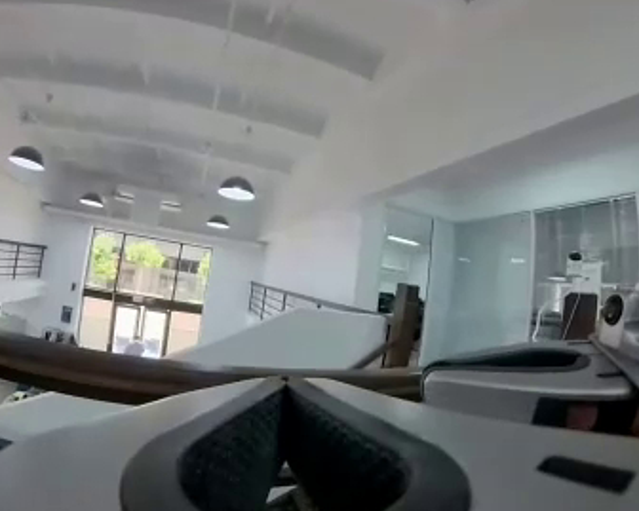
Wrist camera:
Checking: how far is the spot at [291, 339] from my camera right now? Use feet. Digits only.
7.3

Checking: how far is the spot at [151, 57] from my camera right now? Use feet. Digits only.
10.1

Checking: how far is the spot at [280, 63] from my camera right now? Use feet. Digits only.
10.7

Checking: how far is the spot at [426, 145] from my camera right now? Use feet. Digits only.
8.0

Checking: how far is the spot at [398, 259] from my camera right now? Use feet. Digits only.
15.9

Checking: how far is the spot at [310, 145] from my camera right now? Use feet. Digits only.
16.8

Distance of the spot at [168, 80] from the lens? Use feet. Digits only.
11.9

